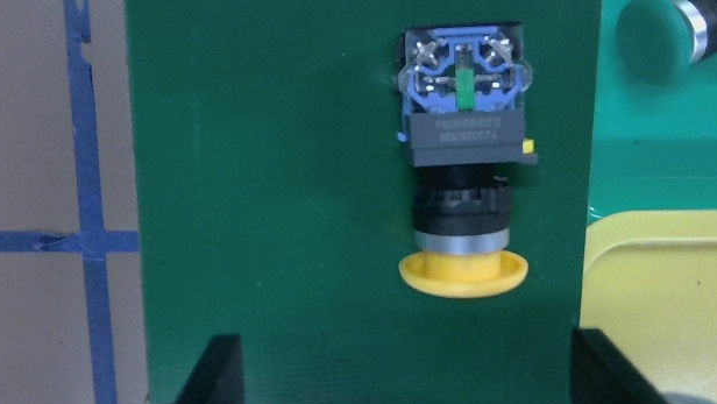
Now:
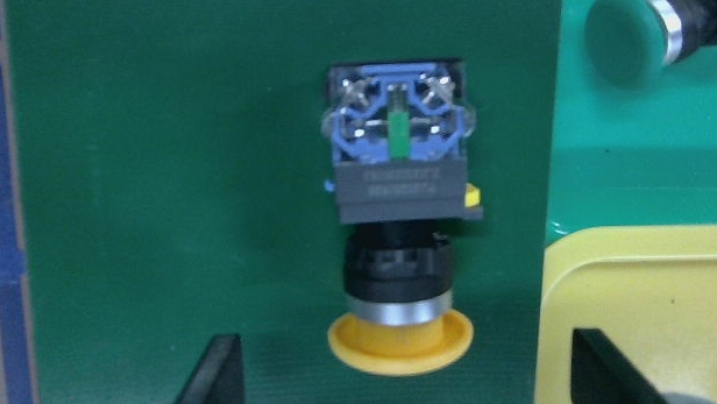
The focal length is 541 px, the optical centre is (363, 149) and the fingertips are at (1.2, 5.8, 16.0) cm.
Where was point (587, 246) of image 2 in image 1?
[620, 228]
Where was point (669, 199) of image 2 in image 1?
[695, 187]
